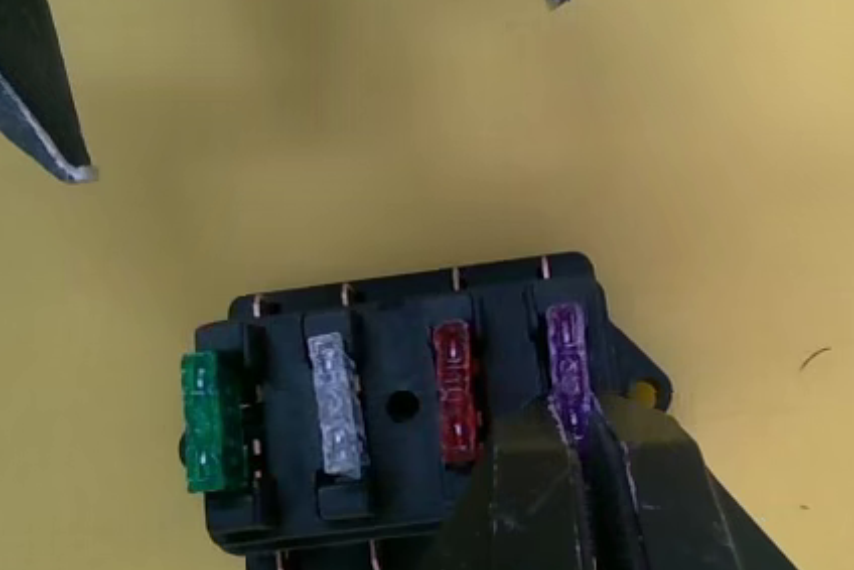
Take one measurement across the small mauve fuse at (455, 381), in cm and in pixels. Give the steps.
Actual size ≈ 2.0 cm
Opposite edges: (451, 321), (462, 463)
Size in pixels = √((462 − 451)² + (463 − 321)²) = 142 px
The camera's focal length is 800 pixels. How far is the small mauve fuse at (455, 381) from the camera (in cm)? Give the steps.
Distance = focal length × actual size / size in pixels = 800 × 2.0 / 142 = 11.3 cm
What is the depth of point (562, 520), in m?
0.07
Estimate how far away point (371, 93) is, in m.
0.15
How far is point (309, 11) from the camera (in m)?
0.15
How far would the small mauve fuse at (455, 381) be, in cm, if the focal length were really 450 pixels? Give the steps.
Distance = focal length × actual size / size in pixels = 450 × 2.0 / 142 = 6.3 cm
